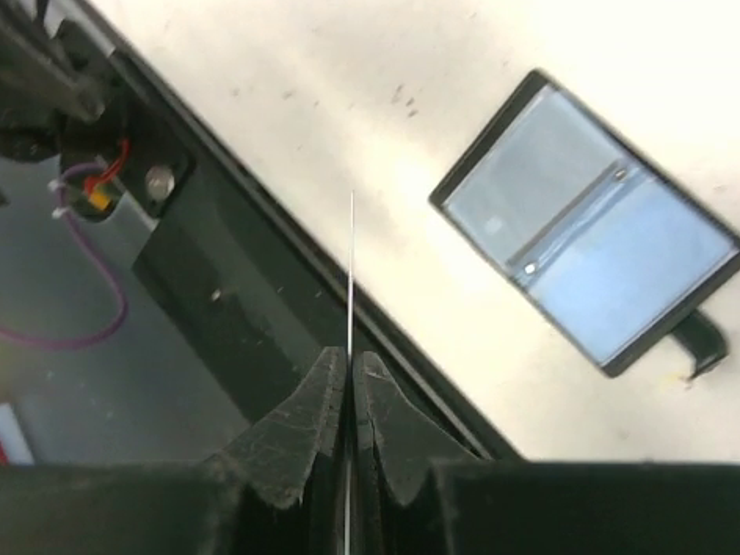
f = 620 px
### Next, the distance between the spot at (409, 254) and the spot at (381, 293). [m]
0.036 m

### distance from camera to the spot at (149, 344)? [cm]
55.1 cm

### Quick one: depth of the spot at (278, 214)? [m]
0.469 m

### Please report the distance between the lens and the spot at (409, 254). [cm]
41.8 cm

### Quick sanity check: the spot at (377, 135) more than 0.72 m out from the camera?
No

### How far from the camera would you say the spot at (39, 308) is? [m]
0.623 m

